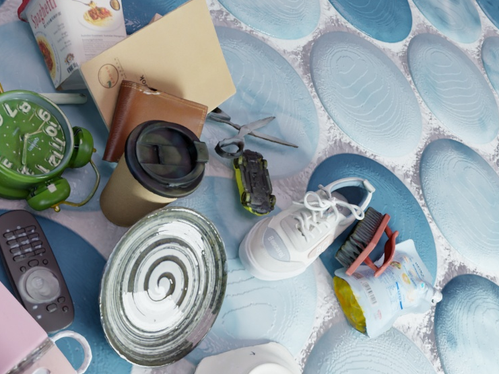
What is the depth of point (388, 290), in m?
0.891
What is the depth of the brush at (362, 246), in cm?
90.0
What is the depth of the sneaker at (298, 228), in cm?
84.6
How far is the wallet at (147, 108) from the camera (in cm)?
76.2
